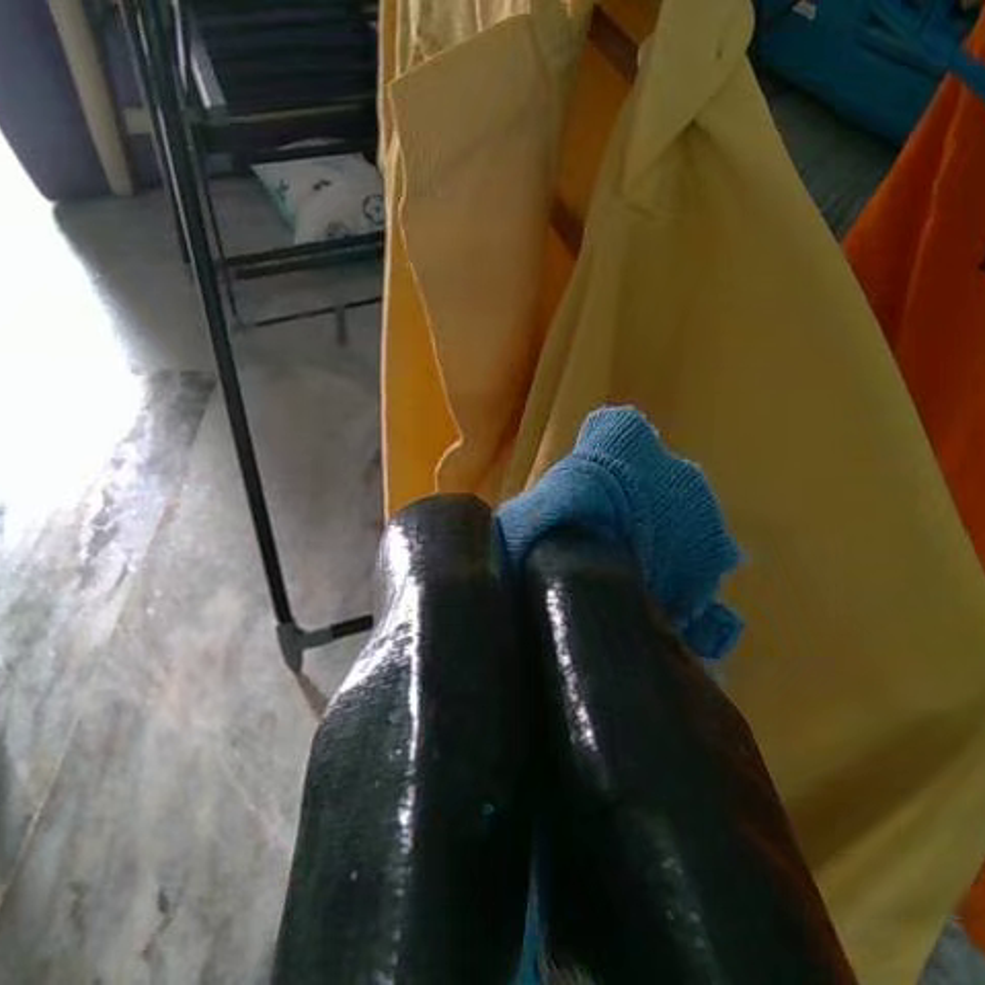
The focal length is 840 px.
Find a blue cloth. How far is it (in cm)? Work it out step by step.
Position in the image: (616, 487)
Edge pixels: (552, 468), (735, 638)
Apparent span = √((735 − 552)² + (638 − 468)²) = 250 px
Actual span ≈ 2.7 cm
Distance = focal length × actual span ÷ apparent span = 840 × 2.7 ÷ 250 = 9.1 cm
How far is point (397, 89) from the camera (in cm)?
22.2
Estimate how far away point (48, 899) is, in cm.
75.6
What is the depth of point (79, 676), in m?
0.907
